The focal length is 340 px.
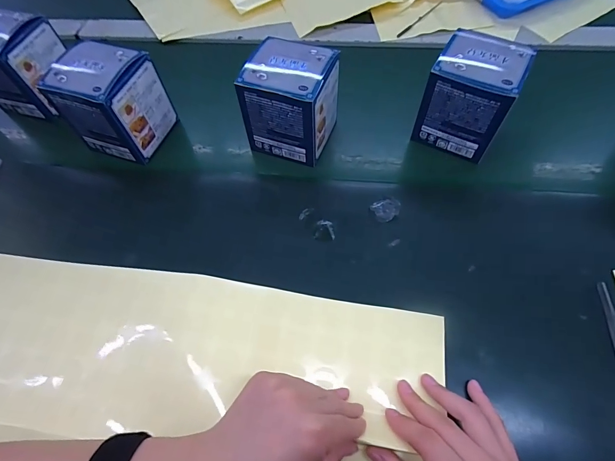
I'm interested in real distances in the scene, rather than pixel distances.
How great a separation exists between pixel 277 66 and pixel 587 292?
1.149ft

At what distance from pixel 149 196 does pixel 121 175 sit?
0.04 m

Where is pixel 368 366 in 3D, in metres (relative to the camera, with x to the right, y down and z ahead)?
(0.051, 0.114, 0.287)

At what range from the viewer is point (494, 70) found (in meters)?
0.32

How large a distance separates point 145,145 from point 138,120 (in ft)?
0.10

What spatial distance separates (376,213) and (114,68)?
299 mm

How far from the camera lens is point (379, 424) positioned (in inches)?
10.01

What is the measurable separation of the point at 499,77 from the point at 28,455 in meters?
0.45

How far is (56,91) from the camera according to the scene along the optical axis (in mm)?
335

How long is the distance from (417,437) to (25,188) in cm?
48.4

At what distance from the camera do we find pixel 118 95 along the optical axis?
0.34 m

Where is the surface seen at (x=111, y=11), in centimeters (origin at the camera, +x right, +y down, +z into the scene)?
(-54.2, -60.7, 94.8)

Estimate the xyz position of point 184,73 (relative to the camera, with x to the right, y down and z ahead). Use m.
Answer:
(-0.207, -0.263, 0.573)

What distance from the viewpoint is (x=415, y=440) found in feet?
0.75

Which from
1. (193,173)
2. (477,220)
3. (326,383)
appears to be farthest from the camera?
(193,173)

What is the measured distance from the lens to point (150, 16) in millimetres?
534

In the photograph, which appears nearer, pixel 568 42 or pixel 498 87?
pixel 498 87

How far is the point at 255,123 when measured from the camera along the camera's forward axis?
14.39 inches

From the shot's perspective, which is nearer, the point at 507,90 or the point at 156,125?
the point at 507,90

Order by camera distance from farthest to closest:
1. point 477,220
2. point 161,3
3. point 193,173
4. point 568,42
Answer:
point 161,3 > point 568,42 > point 193,173 > point 477,220

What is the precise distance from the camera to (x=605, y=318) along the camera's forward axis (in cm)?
29.1

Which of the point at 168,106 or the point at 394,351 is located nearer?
the point at 394,351

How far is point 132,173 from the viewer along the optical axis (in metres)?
0.41
